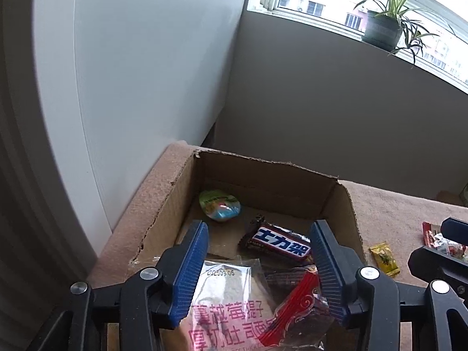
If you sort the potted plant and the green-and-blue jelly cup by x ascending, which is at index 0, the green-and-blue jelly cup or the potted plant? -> the green-and-blue jelly cup
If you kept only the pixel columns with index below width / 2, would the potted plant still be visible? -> no
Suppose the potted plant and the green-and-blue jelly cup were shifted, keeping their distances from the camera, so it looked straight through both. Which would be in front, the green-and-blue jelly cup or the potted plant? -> the green-and-blue jelly cup
